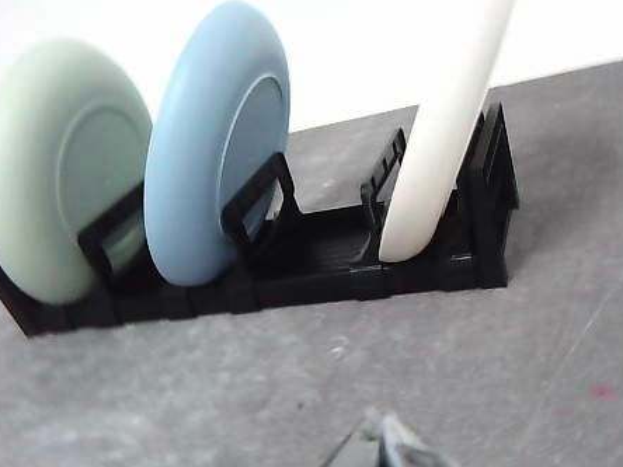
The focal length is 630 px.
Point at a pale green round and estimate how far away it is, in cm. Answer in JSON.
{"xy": [68, 122], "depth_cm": 42.9}
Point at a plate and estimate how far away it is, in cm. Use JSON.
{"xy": [220, 128], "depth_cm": 37.8}
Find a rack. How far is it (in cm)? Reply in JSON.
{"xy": [307, 258], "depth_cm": 49.6}
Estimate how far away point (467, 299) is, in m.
0.39
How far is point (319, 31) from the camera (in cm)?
74.7
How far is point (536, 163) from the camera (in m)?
0.53
